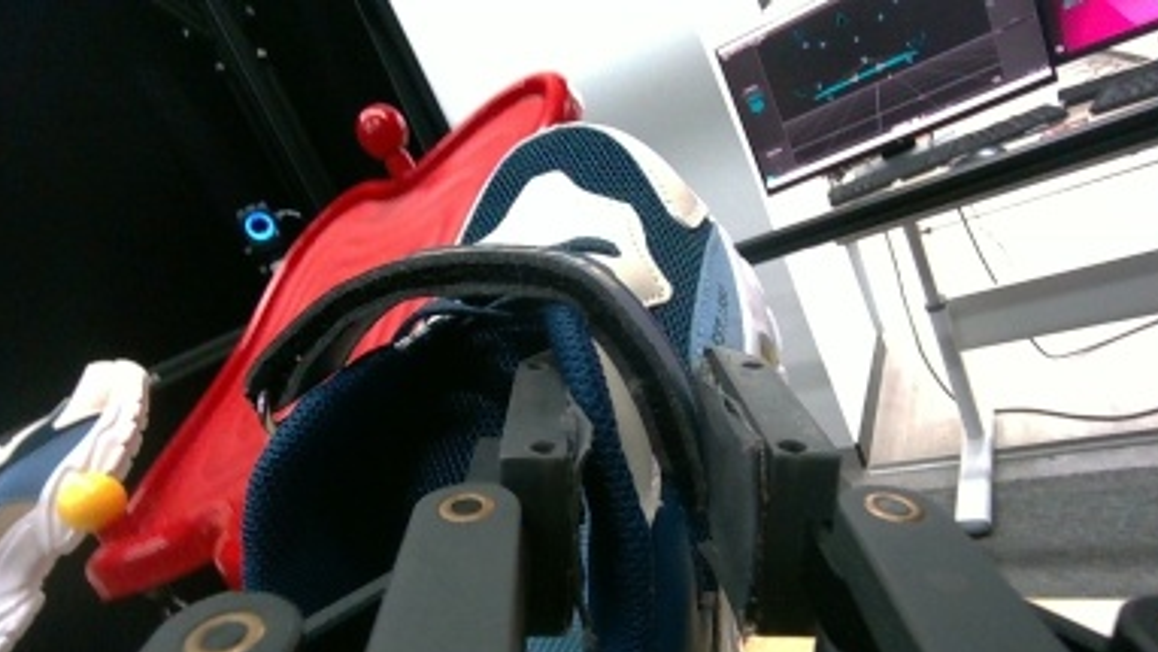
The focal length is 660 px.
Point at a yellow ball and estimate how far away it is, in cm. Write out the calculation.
Pixel: (89, 501)
Endpoints: (90, 471), (90, 532)
Size in the image = 532 − 471 = 61 px
Actual size ≈ 3.2 cm
Depth = focal length × actual size / size in the image = 660 × 3.2 / 61 = 34.6 cm
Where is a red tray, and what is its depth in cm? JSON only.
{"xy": [368, 247], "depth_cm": 41.6}
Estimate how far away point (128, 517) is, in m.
0.364
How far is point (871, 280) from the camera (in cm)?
228.3
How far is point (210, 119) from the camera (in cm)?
141.2
